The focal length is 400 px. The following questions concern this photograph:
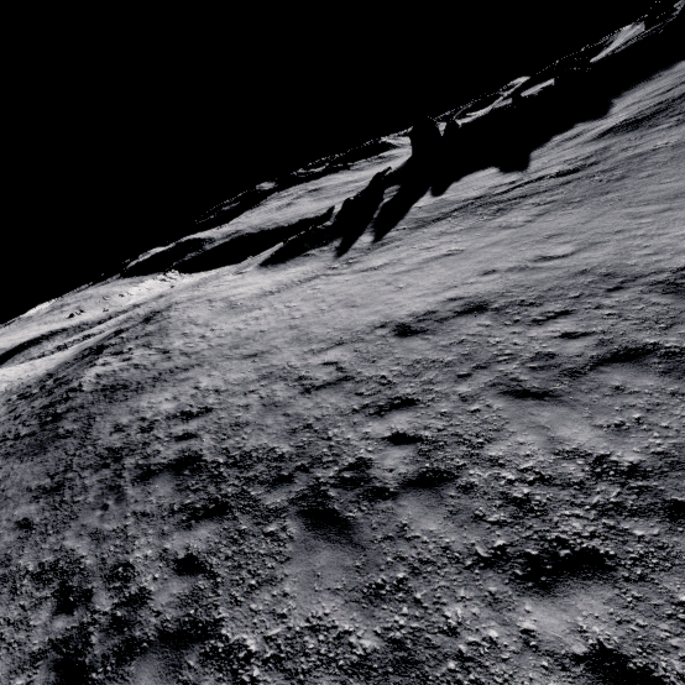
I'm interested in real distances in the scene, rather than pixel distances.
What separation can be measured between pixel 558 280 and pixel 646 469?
642 centimetres

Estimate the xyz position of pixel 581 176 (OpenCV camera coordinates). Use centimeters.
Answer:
(1099, -759, 1850)

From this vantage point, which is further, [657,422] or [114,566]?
[114,566]

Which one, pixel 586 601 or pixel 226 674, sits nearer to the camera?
pixel 586 601

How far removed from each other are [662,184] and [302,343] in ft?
43.5

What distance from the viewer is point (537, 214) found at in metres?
16.4

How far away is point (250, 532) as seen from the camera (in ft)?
21.2

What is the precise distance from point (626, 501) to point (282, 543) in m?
4.76

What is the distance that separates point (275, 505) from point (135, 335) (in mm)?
17973

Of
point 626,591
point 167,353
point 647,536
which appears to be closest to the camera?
point 626,591

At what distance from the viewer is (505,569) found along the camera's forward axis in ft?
15.0

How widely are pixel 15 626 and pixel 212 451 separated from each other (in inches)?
166

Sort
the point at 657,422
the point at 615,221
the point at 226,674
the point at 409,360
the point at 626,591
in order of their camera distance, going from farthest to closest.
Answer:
the point at 615,221
the point at 409,360
the point at 657,422
the point at 226,674
the point at 626,591

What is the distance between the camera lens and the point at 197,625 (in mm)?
5361

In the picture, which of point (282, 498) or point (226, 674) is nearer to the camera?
point (226, 674)

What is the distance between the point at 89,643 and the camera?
5.73 metres

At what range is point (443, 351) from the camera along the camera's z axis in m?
9.20

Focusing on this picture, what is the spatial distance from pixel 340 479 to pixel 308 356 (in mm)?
5408

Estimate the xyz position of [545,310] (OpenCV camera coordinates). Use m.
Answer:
(4.70, -0.71, 9.16)

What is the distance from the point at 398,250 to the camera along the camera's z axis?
20.0 metres

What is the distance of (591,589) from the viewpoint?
13.4ft

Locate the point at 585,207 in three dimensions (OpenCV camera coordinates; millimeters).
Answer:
(8992, -4972, 14848)

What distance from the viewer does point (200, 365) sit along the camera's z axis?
1437 centimetres
